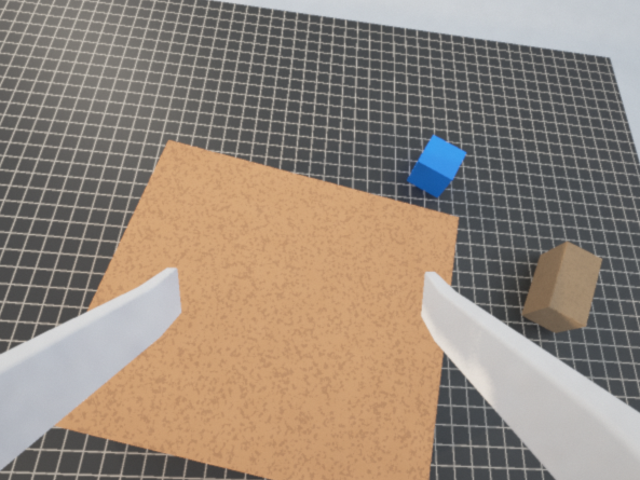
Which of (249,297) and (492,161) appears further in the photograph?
(492,161)

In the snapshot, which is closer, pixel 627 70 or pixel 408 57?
pixel 408 57

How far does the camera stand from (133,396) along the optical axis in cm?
21.4

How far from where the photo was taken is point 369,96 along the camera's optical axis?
0.43 meters

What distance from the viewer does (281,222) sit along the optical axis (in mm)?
260

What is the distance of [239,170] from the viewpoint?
0.890ft

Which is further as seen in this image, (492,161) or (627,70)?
(627,70)

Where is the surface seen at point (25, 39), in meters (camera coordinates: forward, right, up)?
(0.408, -0.306, 0.209)

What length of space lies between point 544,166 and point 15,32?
0.58 m

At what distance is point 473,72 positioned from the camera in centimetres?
45.7

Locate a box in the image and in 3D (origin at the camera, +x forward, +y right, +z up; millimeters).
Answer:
[281, 329], at (235, -24, -55)

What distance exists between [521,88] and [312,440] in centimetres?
45.0

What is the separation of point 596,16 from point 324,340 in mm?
2107

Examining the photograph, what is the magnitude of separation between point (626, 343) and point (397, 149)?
28.4 centimetres

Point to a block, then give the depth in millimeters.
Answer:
[436,166], 359 millimeters

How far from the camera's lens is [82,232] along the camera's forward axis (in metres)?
0.34

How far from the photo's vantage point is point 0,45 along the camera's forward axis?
402mm

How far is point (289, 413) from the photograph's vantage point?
8.59 inches

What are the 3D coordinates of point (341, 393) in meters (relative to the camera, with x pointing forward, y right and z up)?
(0.225, 0.013, -0.090)
